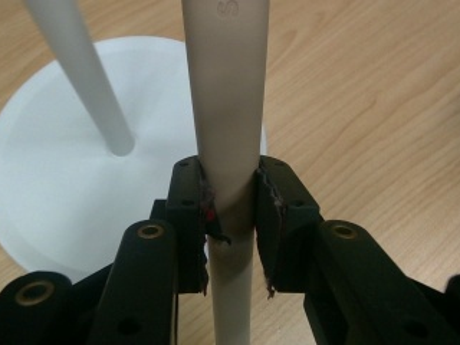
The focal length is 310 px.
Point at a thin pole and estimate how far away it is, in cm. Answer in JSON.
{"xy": [85, 72], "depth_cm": 15.5}
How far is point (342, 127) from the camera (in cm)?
24.0
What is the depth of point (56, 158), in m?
0.230
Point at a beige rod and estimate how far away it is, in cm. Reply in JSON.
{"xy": [229, 94], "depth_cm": 7.8}
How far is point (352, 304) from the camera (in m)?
0.055
